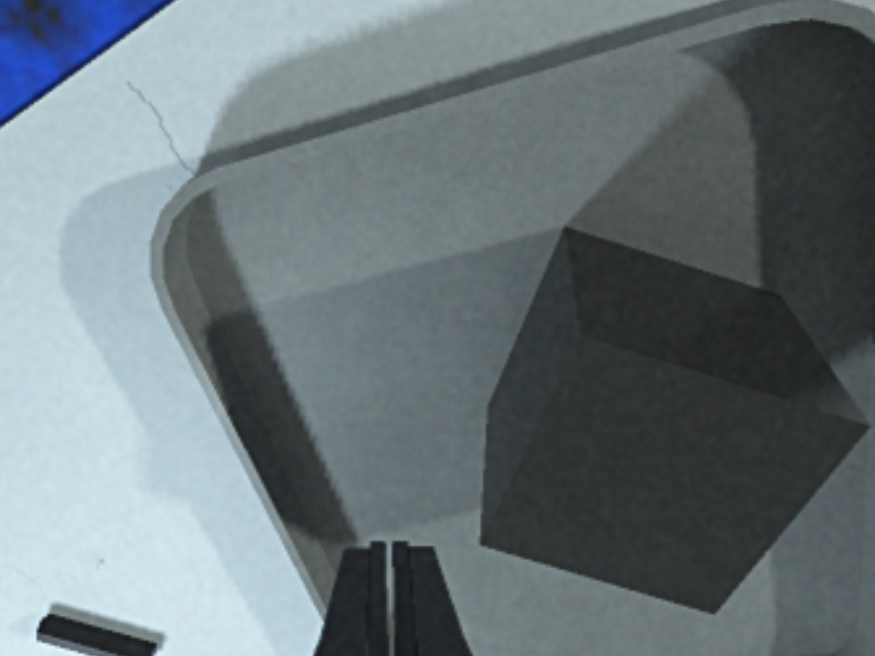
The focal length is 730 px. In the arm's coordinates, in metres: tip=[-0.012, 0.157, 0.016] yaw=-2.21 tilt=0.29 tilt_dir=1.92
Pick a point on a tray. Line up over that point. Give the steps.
Tray: at (440, 275)
Going straight down, the gripper lands at: (446, 284)
Gap right in the picture ≈ -0.001 m
Gap up in the picture ≈ 0.002 m
Picture right, in the arm's axes = (cos(yaw), sin(yaw)) = (cos(-2.21), sin(-2.21)) = (-0.597, -0.803)
Picture up, in the arm's axes = (-sin(yaw), cos(yaw)) = (0.803, -0.597)
Move = gap right * picture right + gap up * picture up = -0.001 * (-0.597, -0.803) + 0.002 * (0.803, -0.597) = (0.002, 0.000) m
Target = tip + move = (-0.012, 0.157) + (0.002, 0.000) = (-0.010, 0.157) m
Distance to move = sqrt(0.002^2 + 0.000^2) = 0.002 m
Lined up already (within 0.02 m)? 0.002 < 0.02, so yes
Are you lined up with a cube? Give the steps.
Cube: at (656, 424)
Going straight down, the gripper lands at: (446, 284)
Gap right in the picture ≈ 0.038 m
Gap up in the picture ≈ -0.001 m
Picture right, in the arm's axes = (cos(yaw), sin(yaw)) = (cos(-2.21), sin(-2.21)) = (-0.597, -0.803)
Picture up, in the arm's axes = (-sin(yaw), cos(yaw)) = (0.803, -0.597)
Move = gap right * picture right + gap up * picture up = 0.038 * (-0.597, -0.803) + (-0.001) * (0.803, -0.597) = (-0.023, -0.030) m
Target = tip + move = (-0.012, 0.157) + (-0.023, -0.030) = (-0.035, 0.127) m
Distance to move = sqrt((-0.023)^2 + (-0.030)^2) = 0.038 m
Lined up (within 0.02 m)? 0.038 >= 0.02, so no
